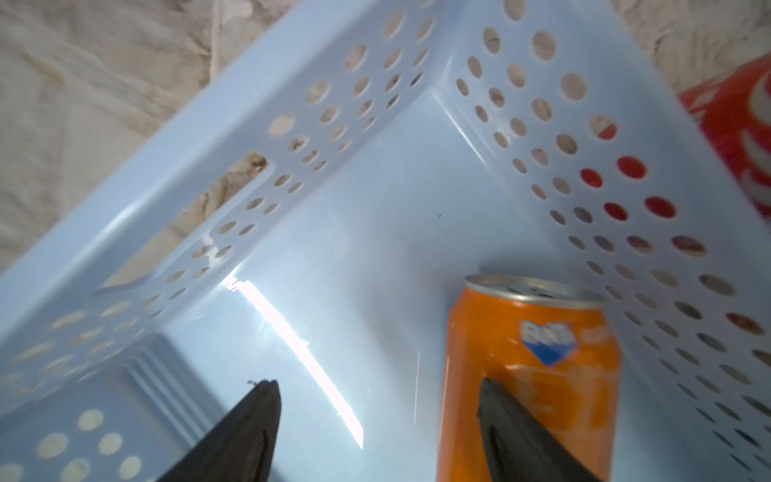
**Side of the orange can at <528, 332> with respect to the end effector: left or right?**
Right

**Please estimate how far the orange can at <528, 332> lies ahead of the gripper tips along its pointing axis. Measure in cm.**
Around 0.9 cm

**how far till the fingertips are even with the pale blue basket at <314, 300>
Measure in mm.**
Around 58 mm

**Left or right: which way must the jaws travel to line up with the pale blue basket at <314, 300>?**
Left

